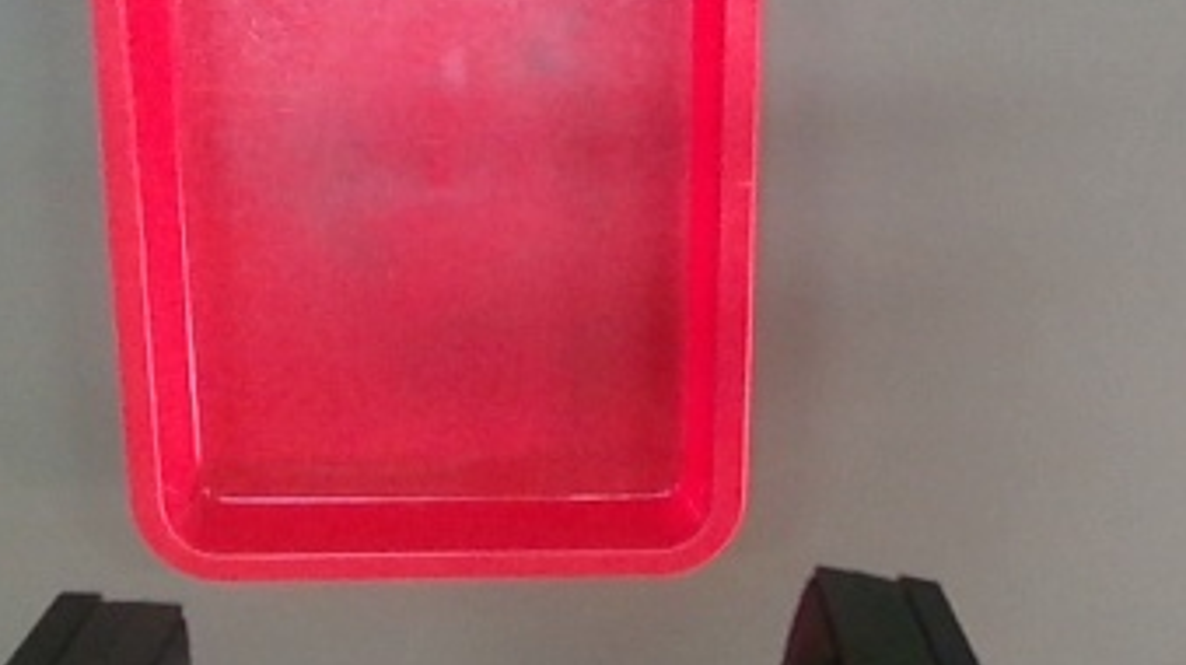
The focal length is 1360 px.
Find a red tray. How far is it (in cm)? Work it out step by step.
Location: (432, 180)
Edge pixels: (106, 183), (757, 183)
Apparent size = 757 - 106 = 651 px
Actual size ≈ 26.4 cm
Depth = focal length * actual size / apparent size = 1360 * 26.4 / 651 = 55.2 cm
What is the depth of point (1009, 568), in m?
0.628
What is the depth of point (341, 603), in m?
0.622
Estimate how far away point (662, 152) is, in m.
0.578
